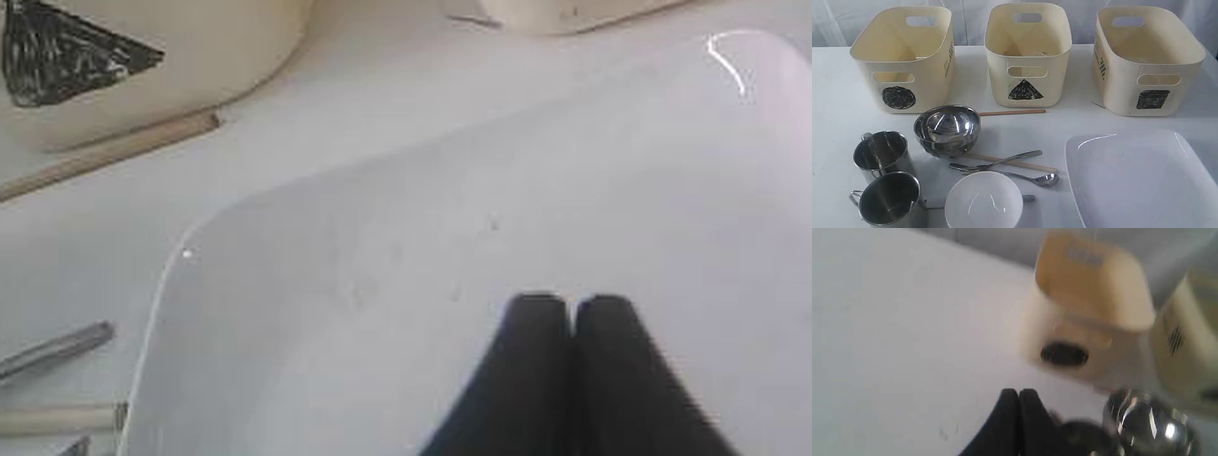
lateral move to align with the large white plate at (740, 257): 57 millimetres right.
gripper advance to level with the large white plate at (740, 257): 198 millimetres.
